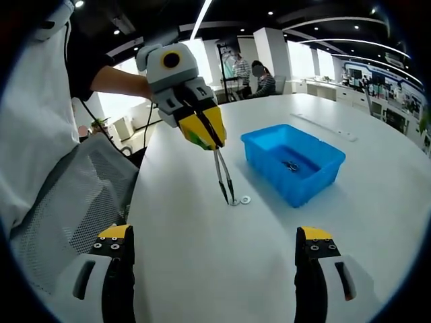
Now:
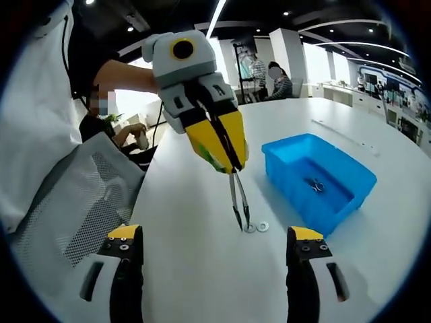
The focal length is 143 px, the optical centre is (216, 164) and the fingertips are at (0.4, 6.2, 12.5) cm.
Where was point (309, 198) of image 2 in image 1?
[285, 176]
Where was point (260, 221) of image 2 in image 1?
[243, 196]
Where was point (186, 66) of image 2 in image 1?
[174, 74]
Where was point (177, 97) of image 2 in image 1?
[169, 99]
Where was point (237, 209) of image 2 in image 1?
[222, 182]
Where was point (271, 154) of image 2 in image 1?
[250, 142]
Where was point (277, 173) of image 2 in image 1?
[256, 158]
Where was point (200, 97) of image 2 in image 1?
[186, 98]
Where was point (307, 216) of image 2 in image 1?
[283, 190]
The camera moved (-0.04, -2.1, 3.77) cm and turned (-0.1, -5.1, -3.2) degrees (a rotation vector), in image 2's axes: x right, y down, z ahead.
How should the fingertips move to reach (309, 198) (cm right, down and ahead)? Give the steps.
Same point in image 1: (285, 176)
Lens distortion: too large to triangulate
Depth ≈ 13.1 cm
Right of the camera ≈ 10.3 cm
Down from the camera ≈ 3.8 cm
From the fingertips = (right, down, depth) - fingertips = (10.3, 3.8, 13.1) - (0.4, 6.2, 12.5) = (9.9, -2.4, 0.6) cm
Between the fingers? no
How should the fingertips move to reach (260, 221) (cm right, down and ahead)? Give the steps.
Same point in image 1: (243, 196)
Lens distortion: too large to triangulate
Depth ≈ 16.6 cm
Right of the camera ≈ 5.6 cm
Down from the camera ≈ 7.3 cm
From the fingertips = (right, down, depth) - fingertips = (5.6, 7.3, 16.6) - (0.4, 6.2, 12.5) = (5.2, 1.1, 4.1) cm
Between the fingers? no
